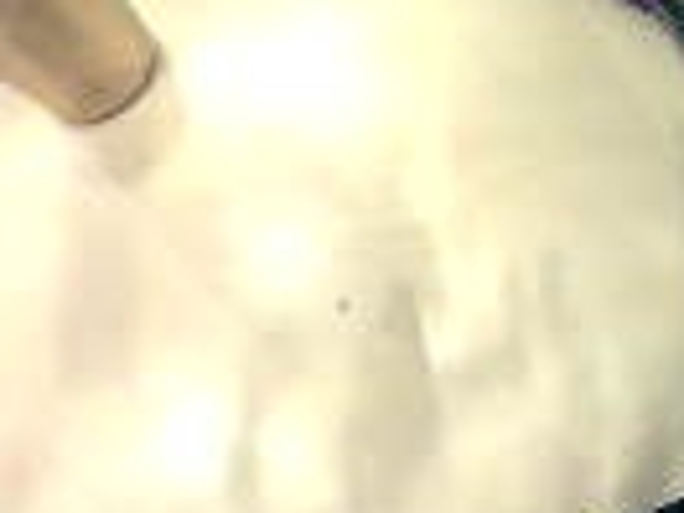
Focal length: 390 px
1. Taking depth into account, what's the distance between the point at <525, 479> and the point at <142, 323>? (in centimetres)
29.8 cm
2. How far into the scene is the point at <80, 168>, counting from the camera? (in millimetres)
284 mm
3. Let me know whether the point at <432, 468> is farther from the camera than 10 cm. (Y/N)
Y
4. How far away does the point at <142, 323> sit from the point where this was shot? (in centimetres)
25.9 cm
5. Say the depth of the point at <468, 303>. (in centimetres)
26.8 cm
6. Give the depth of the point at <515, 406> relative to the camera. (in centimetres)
25.7 cm
